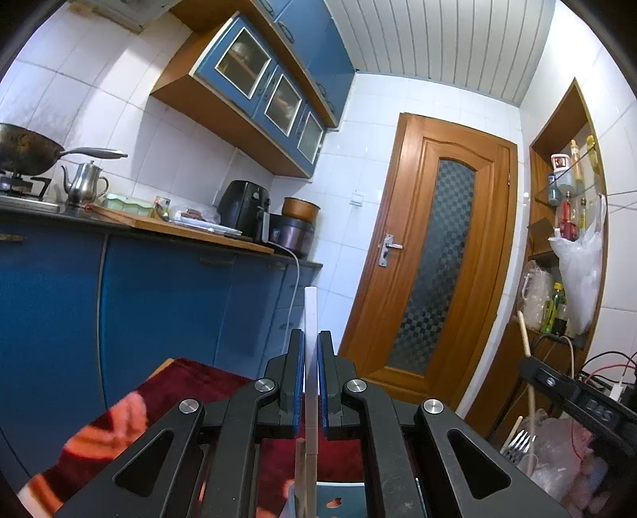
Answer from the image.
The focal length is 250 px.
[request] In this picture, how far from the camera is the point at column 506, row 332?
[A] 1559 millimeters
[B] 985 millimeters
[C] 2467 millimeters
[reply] B
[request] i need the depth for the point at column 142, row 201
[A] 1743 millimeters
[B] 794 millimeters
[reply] B
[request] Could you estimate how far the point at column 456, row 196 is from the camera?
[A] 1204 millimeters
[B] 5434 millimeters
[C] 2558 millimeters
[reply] A
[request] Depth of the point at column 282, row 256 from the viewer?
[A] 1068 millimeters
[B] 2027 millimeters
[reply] A
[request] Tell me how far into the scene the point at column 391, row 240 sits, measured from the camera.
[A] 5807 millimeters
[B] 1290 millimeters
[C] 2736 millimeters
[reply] B
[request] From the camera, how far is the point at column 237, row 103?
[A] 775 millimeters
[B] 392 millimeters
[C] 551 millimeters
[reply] A
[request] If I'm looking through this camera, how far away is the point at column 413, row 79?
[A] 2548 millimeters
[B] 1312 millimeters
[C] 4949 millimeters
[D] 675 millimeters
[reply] B
